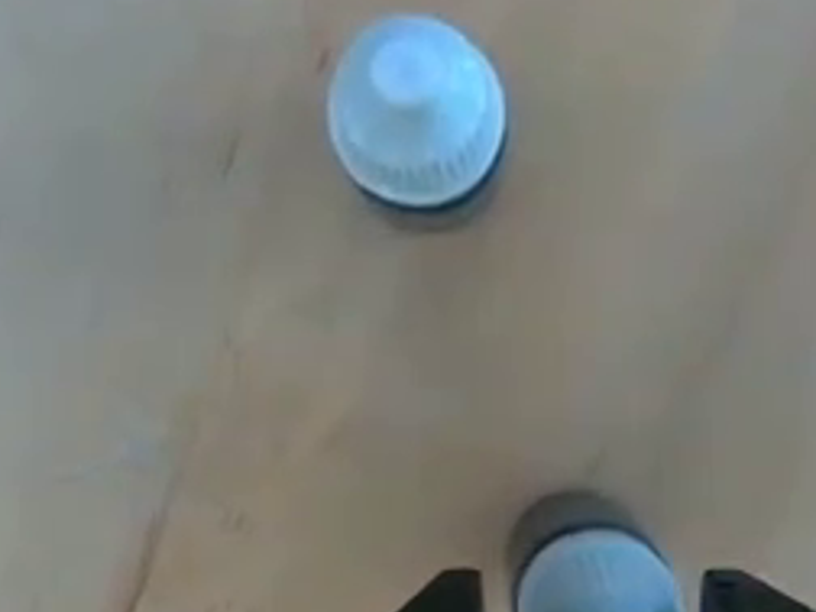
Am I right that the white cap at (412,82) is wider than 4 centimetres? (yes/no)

no

